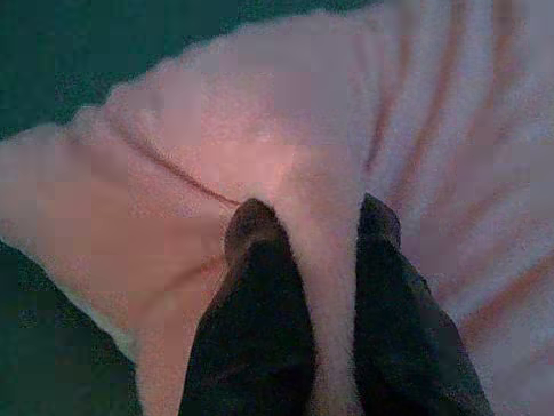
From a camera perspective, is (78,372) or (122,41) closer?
(78,372)

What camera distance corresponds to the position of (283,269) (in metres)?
0.066

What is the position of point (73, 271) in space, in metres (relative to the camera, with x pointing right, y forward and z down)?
(-0.070, 0.160, 0.022)

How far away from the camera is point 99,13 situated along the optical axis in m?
0.329

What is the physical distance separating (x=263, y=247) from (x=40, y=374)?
0.484 feet

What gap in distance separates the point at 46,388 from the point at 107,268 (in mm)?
62

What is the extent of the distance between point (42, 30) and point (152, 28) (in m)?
0.087

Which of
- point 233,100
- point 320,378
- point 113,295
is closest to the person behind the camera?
point 320,378

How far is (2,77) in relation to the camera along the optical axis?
11.86 inches

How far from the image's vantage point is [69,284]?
16.5cm

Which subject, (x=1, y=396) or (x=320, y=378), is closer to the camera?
(x=320, y=378)

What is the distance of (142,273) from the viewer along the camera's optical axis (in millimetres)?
139

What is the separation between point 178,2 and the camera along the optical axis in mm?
320

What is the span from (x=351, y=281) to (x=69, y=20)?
34.2 centimetres

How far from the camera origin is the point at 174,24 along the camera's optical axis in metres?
0.305

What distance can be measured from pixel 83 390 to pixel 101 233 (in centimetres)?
6.1

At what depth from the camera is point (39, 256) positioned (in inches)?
6.74

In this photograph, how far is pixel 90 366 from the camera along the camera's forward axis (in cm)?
16.5

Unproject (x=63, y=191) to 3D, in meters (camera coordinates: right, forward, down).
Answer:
(-0.070, 0.152, -0.005)

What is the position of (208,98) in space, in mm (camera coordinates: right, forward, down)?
(-18, 121, -28)

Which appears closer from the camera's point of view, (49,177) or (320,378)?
(320,378)

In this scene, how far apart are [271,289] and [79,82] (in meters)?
0.268

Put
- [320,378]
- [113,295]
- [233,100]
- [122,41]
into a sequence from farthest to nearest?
[122,41] → [113,295] → [233,100] → [320,378]
